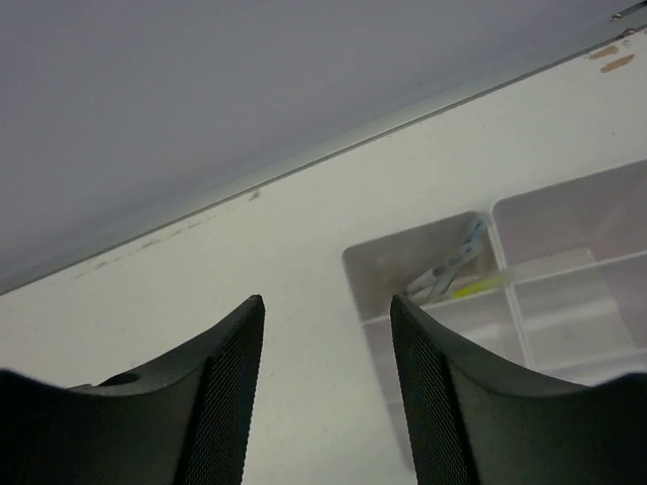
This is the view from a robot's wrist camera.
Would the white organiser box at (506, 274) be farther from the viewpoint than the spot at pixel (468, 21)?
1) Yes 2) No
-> 2) No
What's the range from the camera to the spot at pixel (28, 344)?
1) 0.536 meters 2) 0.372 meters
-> 1) 0.536 meters
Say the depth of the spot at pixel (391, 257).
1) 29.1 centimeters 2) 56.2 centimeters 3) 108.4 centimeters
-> 1) 29.1 centimeters
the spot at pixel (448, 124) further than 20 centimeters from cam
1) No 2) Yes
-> 2) Yes
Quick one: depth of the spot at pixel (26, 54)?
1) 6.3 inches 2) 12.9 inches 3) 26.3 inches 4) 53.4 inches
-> 2) 12.9 inches
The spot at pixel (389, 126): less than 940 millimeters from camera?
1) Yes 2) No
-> 1) Yes
